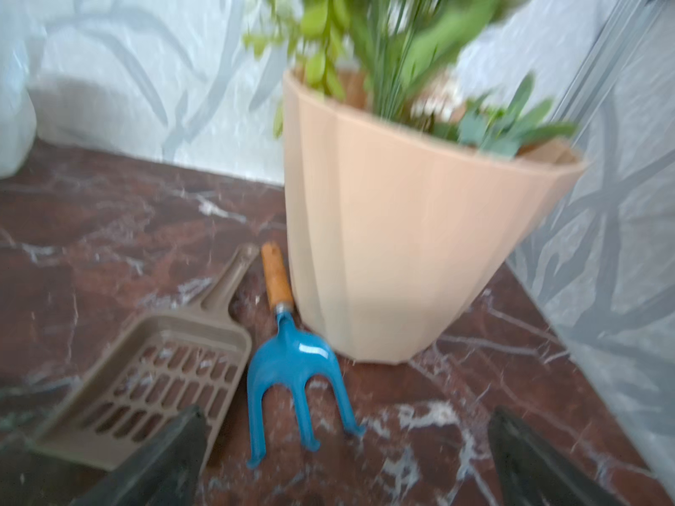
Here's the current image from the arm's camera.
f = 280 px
1. please estimate depth for the spot at [652, 152]
Report lengths in cm. Number only.
32.3
2. Need depth of the spot at [261, 289] from the camera. Report lengths in cm. Number only.
28.9
3. Camera distance of the spot at [662, 118]? Report lengths in cm. Number only.
31.8
4. How far off is the spot at [260, 360] from whoever took this picture? Report lengths in cm. Number only.
22.2
